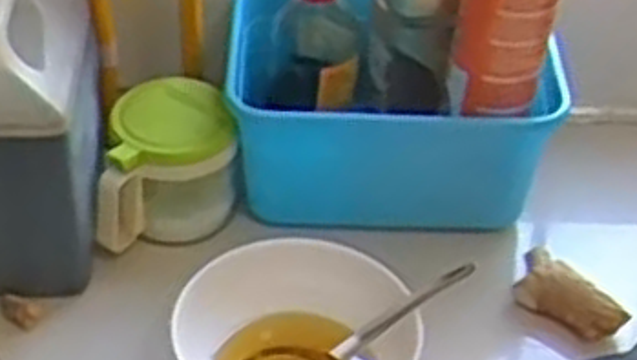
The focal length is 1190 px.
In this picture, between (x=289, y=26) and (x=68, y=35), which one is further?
(x=289, y=26)

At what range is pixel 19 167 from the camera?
2.478 feet

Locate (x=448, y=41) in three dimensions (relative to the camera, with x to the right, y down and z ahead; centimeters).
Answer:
(8.9, -9.6, 83.6)

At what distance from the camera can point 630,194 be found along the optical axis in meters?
1.034

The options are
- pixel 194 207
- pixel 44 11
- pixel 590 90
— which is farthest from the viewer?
pixel 590 90

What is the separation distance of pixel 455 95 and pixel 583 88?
0.316 meters

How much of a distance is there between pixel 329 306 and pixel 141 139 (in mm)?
181

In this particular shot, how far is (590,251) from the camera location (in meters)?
1.123

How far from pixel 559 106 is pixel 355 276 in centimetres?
18.7

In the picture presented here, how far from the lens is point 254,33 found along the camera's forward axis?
894 mm

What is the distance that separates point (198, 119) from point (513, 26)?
225 millimetres

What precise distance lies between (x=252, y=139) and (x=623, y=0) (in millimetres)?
339

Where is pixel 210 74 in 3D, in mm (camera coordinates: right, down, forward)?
(-82, -81, 913)

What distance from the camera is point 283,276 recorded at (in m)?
0.755

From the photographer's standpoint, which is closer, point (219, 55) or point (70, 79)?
point (70, 79)

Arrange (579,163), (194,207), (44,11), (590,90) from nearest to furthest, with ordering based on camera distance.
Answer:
(44,11) < (194,207) < (579,163) < (590,90)

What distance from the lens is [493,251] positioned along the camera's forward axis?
2.956 ft

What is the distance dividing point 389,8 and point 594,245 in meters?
0.373

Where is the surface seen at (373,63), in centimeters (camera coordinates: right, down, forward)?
(4.1, -8.8, 90.4)

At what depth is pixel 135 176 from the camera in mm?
819

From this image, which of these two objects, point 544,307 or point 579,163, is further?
point 579,163

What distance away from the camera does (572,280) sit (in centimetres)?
81.5

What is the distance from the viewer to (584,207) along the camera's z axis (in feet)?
3.499
